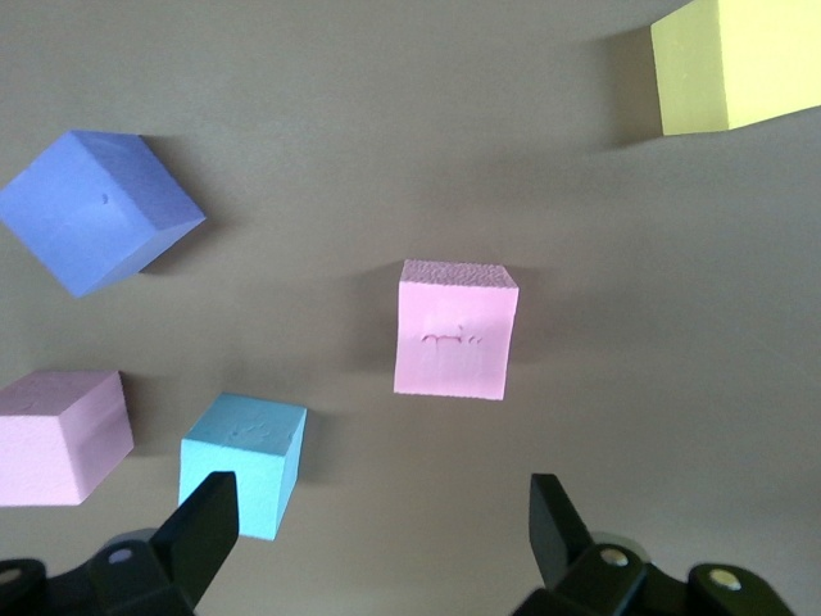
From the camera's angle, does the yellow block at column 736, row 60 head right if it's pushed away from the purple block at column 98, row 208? yes
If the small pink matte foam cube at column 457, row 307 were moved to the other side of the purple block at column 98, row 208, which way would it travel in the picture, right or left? left
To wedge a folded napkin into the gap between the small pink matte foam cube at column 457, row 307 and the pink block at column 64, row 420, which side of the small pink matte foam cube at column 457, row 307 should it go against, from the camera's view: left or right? left
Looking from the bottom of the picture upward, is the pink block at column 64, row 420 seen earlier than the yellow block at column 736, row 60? yes
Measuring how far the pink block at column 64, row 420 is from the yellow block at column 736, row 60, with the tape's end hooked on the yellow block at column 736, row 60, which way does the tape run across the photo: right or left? left
